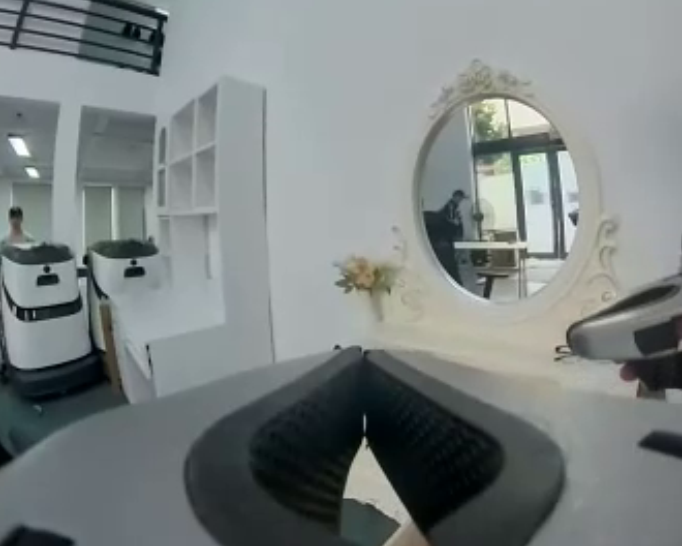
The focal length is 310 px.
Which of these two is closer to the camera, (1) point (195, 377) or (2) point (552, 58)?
(2) point (552, 58)

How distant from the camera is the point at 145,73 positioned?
2407 millimetres

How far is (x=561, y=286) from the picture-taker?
0.666 m

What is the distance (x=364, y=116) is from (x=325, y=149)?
0.706 feet

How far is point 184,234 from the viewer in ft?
5.663

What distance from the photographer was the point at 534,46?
0.590 metres

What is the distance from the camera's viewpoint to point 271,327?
153.2cm

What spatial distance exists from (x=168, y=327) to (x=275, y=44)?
1.419m

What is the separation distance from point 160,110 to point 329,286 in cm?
258.0

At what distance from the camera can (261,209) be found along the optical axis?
143.6 cm

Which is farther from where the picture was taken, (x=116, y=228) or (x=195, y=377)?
(x=116, y=228)

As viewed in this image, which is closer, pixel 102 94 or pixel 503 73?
pixel 503 73

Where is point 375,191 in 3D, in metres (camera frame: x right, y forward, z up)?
(0.114, 1.004, 0.269)

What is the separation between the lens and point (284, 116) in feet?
4.163

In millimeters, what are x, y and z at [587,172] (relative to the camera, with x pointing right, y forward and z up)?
(571, 574, 204)

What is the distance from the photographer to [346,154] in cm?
106.3

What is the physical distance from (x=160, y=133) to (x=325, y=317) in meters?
1.686

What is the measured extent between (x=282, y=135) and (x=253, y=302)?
78.3 centimetres

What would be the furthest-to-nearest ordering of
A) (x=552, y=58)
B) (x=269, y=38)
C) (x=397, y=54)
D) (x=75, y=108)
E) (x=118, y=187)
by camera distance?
(x=118, y=187) > (x=75, y=108) > (x=269, y=38) > (x=397, y=54) > (x=552, y=58)

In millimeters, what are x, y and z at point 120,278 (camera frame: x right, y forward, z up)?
(-1609, 2072, -102)

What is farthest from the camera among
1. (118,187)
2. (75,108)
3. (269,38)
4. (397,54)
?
(118,187)

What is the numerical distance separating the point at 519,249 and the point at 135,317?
160.3 centimetres

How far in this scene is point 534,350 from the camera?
28.19 inches
